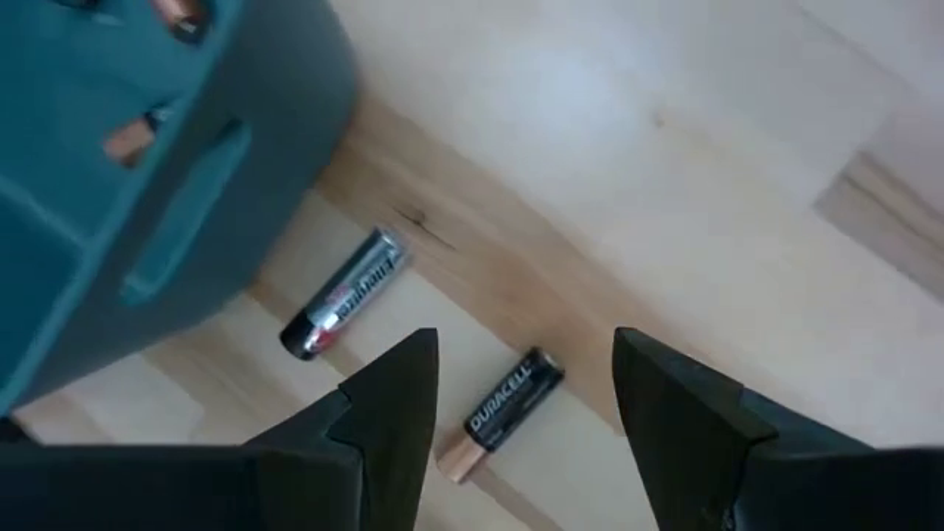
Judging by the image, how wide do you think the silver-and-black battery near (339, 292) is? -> 1.5 centimeters
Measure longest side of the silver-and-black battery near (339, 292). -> 5.2 centimeters
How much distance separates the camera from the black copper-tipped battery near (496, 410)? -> 14.7 centimeters
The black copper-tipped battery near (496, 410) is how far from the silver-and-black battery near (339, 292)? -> 6.3 centimeters
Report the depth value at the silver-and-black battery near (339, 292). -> 15.5 centimeters
